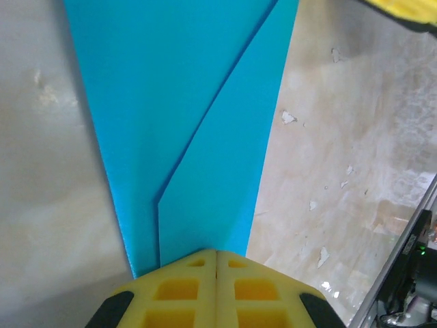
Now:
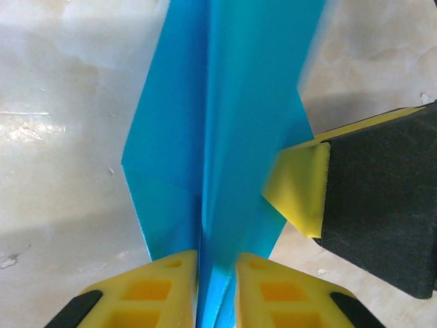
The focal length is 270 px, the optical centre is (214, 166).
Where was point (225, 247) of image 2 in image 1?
moved
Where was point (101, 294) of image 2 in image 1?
on the gripper
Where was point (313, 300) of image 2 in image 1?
on the gripper
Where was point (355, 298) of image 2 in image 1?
on the gripper
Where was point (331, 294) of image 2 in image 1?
on the gripper
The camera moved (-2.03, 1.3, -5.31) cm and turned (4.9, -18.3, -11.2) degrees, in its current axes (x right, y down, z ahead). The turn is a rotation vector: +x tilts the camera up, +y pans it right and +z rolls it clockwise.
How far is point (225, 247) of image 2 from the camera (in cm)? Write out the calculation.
Match in image 1: it moved, so can't triangulate
Depth by eye ≈ 8.9 cm
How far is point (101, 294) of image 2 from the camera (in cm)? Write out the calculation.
Match in image 1: it moves with the camera, so can't triangulate
Depth by eye ≈ 6.3 cm
